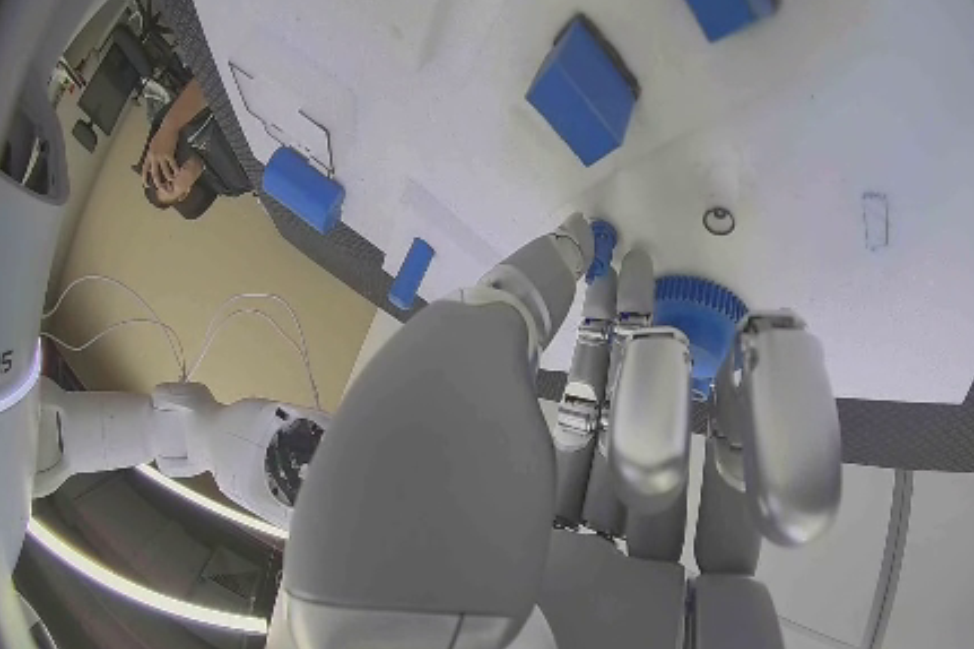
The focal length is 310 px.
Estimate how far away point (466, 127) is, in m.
0.10
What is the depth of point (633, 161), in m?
0.08
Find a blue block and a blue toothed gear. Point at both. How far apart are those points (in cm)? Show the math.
Blue block: pixel (584, 93), depth ≈ 5.5 cm
Blue toothed gear: pixel (708, 313), depth ≈ 11.3 cm
Gap across the image ≈ 7.0 cm
Depth gap = 11.3 - 5.5 = 5.8 cm
Distance = sqrt(gap across the image^2 + depth gap^2) = sqrt(7.0^2 + 5.8^2) = 9.1 cm
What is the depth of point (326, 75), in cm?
10.3
